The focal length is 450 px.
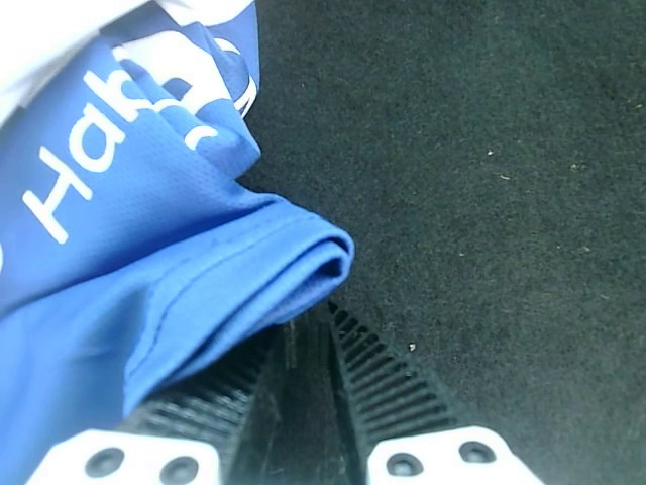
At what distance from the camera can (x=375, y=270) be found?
138mm

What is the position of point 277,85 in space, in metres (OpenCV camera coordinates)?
(-0.019, -0.051, 0.148)

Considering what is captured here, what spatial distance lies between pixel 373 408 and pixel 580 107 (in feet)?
0.365

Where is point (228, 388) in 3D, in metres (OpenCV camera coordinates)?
(-0.022, 0.030, 0.093)

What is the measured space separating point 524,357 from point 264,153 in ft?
0.326

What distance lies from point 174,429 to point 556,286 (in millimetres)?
108

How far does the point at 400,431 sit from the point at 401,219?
0.229 feet

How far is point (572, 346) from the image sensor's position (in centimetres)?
13.0

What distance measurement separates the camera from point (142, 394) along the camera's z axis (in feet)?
0.291

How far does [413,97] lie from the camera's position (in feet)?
0.471

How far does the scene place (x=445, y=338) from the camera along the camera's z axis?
134mm

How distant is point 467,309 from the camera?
0.134 metres

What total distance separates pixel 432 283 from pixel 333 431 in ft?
0.169

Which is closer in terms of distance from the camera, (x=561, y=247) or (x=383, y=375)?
(x=383, y=375)

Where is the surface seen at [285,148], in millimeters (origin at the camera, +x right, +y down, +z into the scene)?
(-16, -30, 145)

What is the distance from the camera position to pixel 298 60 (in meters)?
0.149

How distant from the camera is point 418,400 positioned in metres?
0.091

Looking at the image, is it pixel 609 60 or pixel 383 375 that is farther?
pixel 609 60

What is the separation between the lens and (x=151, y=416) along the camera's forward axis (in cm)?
8.5

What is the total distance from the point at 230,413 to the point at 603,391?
0.341 feet
